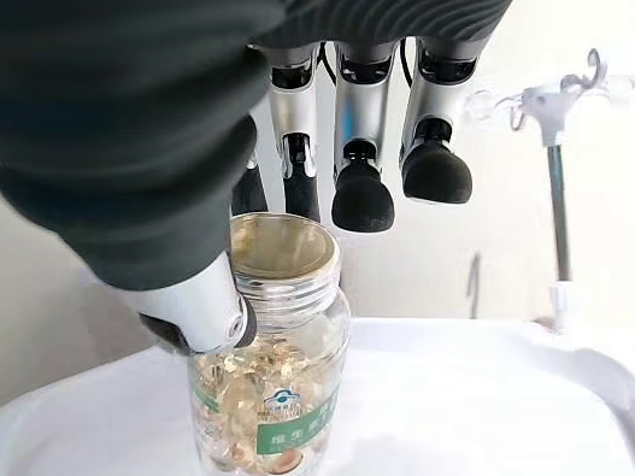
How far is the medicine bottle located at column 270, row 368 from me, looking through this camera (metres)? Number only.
0.104

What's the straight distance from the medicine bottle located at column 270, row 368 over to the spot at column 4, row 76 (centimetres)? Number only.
8.8

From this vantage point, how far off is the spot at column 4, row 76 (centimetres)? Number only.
3.4

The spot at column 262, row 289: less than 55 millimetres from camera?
Nope.

